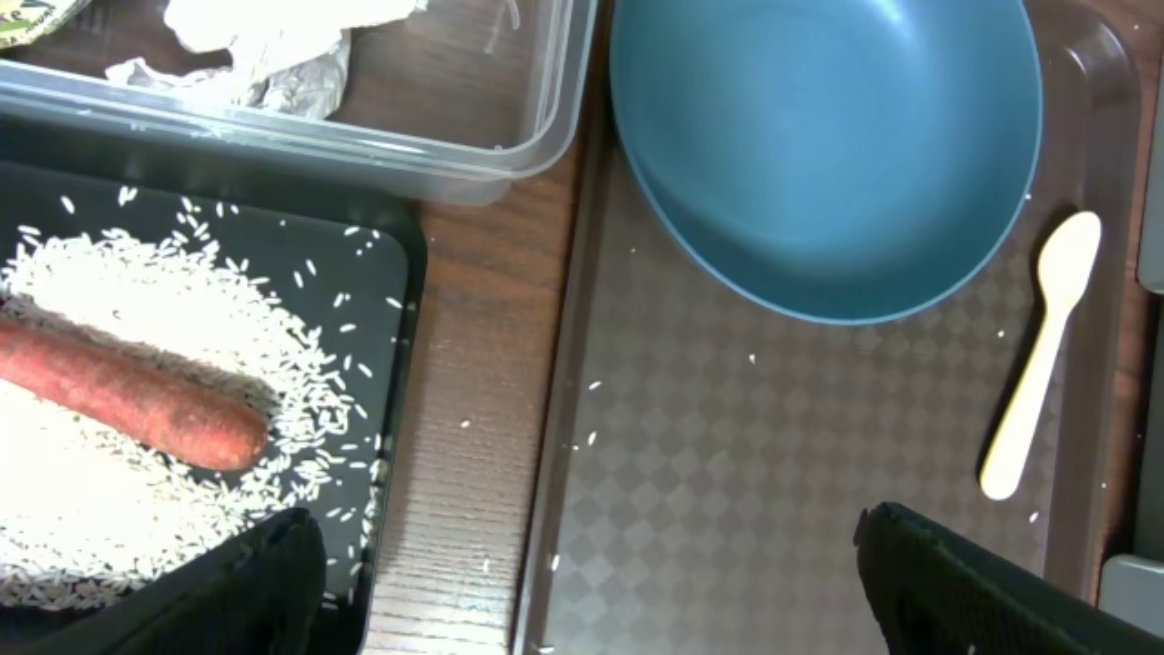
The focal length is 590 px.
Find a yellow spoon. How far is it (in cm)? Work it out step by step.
Pixel: (1073, 244)
Opposite edges: (988, 495), (1082, 214)
Apparent size = sqrt((1082 - 988)**2 + (495 - 214)**2) = 296 px
Actual size ~ 16.1 cm
Distance from the camera = focal length * actual size / apparent size = 590 * 16.1 / 296 = 32.1 cm
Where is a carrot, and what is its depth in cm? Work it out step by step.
Pixel: (171, 415)
Opposite edges: (115, 428), (141, 362)
Apparent size = sqrt((141 - 115)**2 + (428 - 362)**2) = 71 px
Actual size ~ 2.5 cm
Distance from the camera = focal length * actual size / apparent size = 590 * 2.5 / 71 = 20.8 cm
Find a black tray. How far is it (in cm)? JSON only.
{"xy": [59, 161], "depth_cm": 22.5}
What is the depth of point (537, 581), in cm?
26.4
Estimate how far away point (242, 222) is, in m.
0.241
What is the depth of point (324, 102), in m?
0.229
